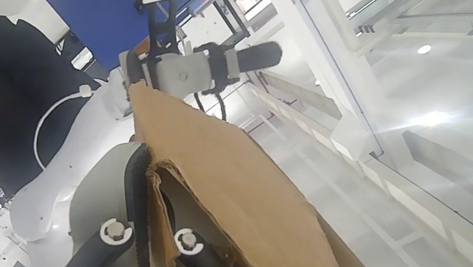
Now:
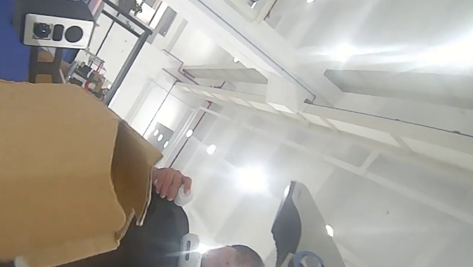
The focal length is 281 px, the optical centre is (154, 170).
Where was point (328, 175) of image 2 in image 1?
[360, 234]
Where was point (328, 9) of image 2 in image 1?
[435, 70]
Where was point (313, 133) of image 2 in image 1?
[364, 188]
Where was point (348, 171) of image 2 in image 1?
[382, 240]
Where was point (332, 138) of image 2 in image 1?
[381, 200]
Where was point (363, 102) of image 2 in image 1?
[430, 179]
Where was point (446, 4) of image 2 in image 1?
out of view
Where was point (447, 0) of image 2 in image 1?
out of view
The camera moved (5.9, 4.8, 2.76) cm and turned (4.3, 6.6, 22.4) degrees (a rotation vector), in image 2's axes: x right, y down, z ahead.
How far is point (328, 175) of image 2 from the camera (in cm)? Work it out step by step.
In image 1: (360, 234)
Lens distortion: too large to triangulate
Estimated depth ≈ 525.5 cm
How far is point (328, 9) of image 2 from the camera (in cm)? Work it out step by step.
In image 1: (435, 70)
Lens distortion: too large to triangulate
Estimated depth ≈ 504.9 cm
